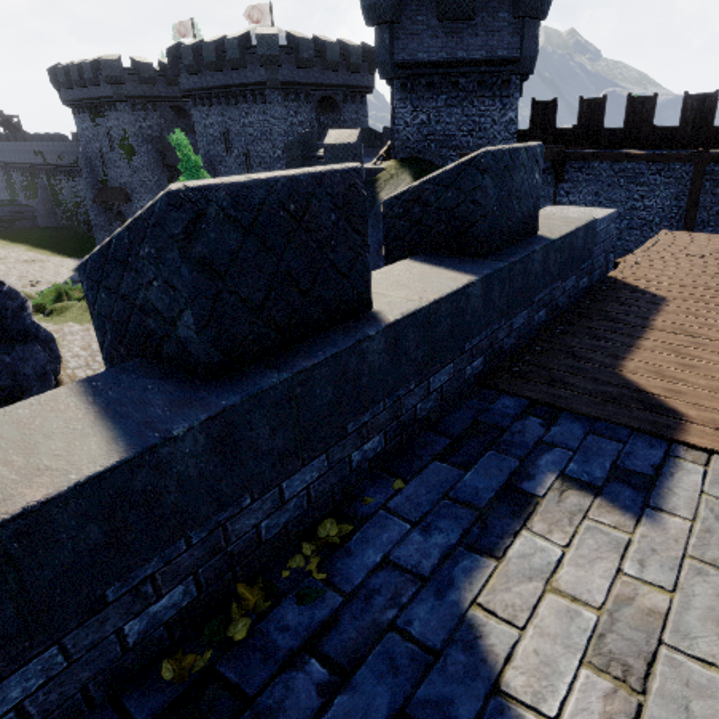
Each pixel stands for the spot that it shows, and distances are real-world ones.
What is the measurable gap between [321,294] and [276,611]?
69.9 inches

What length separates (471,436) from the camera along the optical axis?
399 cm

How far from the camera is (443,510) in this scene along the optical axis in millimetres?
3229

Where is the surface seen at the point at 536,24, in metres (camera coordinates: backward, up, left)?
(-18.02, 12.49, -6.61)

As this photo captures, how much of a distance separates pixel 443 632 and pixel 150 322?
2216 mm

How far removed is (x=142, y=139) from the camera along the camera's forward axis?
48982mm

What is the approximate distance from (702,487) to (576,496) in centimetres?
85

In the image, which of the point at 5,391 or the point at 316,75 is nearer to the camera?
the point at 5,391

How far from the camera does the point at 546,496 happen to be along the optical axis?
3285mm

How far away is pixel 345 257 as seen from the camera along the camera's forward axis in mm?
3302

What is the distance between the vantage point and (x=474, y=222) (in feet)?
15.4

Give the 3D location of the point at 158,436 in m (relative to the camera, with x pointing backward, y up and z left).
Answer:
(-2.34, -0.33, 0.86)

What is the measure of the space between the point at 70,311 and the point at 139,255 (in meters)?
31.2

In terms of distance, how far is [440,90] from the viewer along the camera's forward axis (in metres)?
19.7

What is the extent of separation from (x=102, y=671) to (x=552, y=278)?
16.7ft

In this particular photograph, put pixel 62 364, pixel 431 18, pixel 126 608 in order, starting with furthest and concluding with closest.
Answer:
1. pixel 62 364
2. pixel 431 18
3. pixel 126 608

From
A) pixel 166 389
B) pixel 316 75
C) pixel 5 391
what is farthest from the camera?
pixel 316 75

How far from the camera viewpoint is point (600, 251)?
6.82 m

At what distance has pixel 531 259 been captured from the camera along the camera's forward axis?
4.96 metres

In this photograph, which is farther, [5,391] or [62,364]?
[62,364]

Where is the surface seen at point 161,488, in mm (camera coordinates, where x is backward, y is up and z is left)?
(-2358, -558, 848)

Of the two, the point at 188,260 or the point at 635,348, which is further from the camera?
the point at 635,348

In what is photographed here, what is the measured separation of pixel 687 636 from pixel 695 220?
66.0 ft
